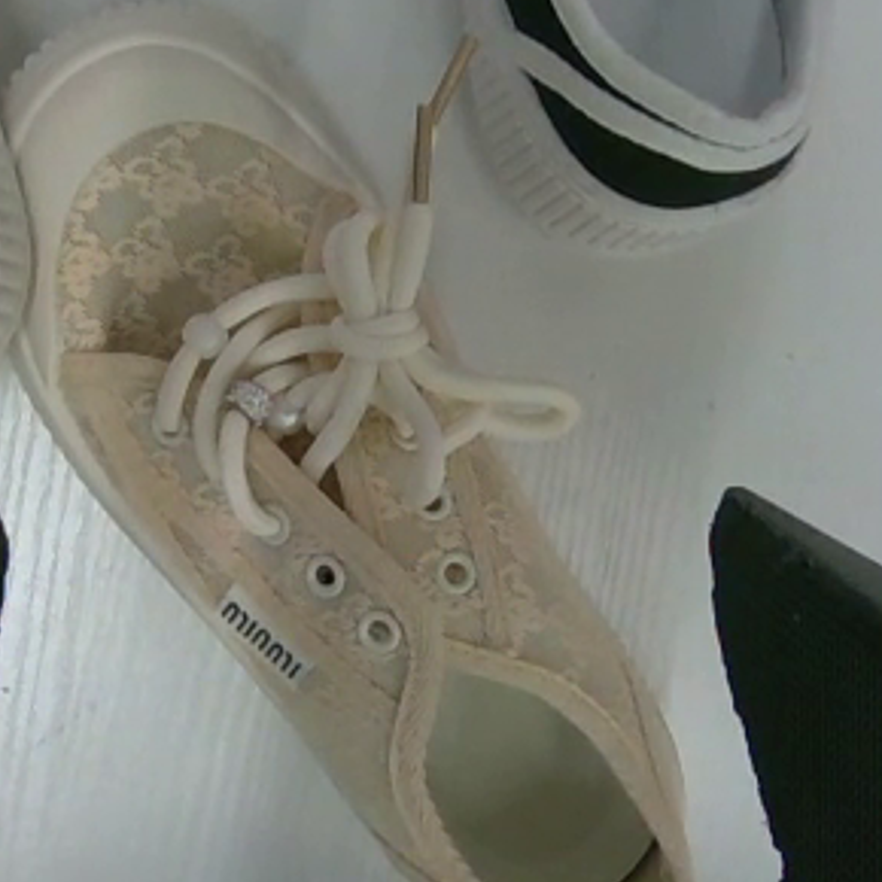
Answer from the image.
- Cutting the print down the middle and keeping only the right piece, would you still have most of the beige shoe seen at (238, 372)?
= no
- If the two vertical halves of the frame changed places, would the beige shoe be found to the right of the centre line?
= yes
